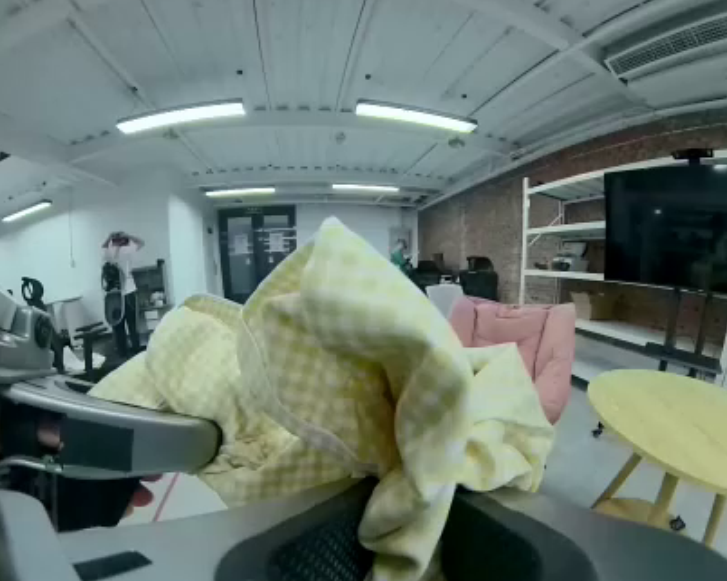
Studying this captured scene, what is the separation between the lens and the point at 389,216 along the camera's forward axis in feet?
21.777

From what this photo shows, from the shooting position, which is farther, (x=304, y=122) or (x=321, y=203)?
(x=321, y=203)

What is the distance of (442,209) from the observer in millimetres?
5766

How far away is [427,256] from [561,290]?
384.4 centimetres

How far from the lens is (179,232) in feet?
14.274

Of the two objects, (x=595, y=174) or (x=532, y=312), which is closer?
(x=532, y=312)

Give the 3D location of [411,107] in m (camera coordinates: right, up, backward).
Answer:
(0.380, 1.703, -2.358)

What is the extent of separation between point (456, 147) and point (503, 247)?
1.611m

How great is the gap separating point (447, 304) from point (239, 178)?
4370 mm

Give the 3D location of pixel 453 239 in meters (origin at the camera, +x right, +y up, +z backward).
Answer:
(1.725, 1.035, -5.239)

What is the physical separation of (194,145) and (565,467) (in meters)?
5.270

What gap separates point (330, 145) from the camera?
13.410 feet

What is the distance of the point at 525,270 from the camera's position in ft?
8.289

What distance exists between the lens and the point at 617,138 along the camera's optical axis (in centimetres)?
191.1

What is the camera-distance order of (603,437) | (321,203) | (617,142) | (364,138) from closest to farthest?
1. (603,437)
2. (617,142)
3. (364,138)
4. (321,203)

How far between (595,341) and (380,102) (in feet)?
10.184

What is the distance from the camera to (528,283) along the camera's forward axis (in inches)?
125.44

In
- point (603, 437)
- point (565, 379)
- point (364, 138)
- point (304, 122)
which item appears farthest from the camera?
point (364, 138)

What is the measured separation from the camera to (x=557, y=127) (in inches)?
108.33

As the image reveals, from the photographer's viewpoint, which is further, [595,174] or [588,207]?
[588,207]

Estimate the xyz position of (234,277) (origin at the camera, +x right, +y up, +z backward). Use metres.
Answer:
(-3.040, 0.353, -6.421)

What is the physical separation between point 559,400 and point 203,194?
21.716ft

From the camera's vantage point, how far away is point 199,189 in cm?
512.7
